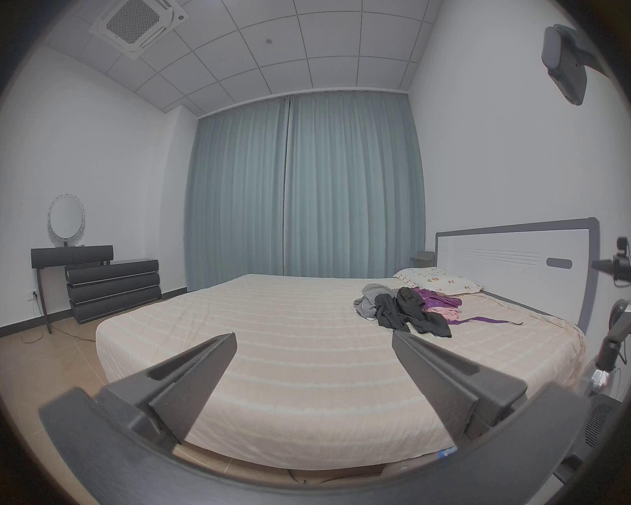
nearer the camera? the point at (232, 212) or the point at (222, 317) point at (222, 317)
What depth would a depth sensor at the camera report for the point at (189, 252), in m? 2.24
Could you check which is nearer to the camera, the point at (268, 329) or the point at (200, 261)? point at (268, 329)
